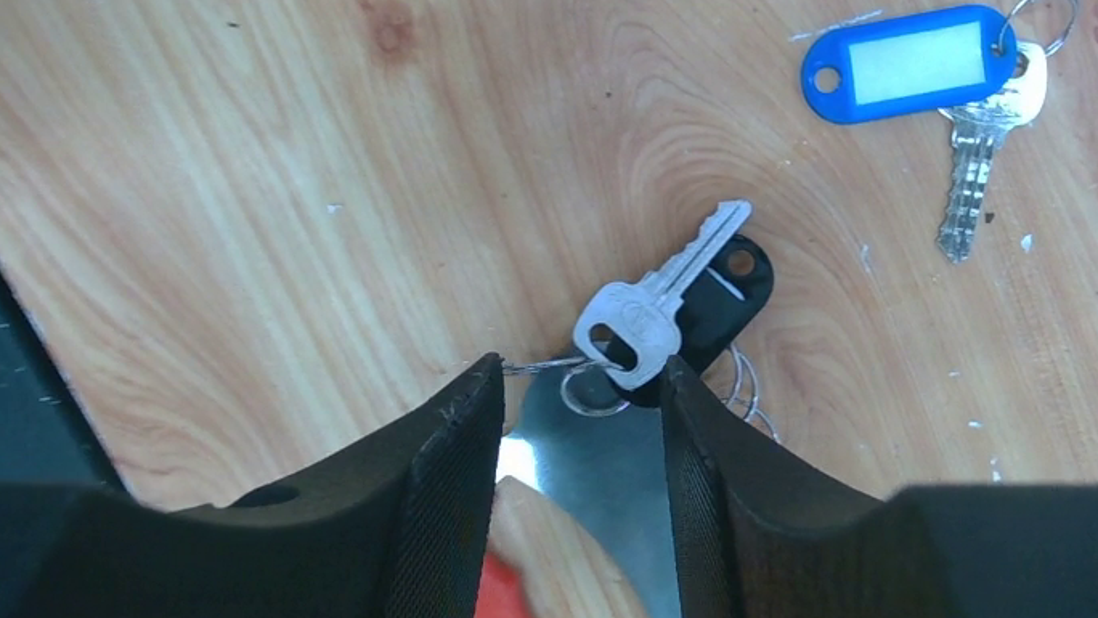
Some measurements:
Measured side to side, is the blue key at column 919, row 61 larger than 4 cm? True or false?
False
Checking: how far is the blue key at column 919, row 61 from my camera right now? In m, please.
0.158 m
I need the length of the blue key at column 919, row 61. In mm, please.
49 mm
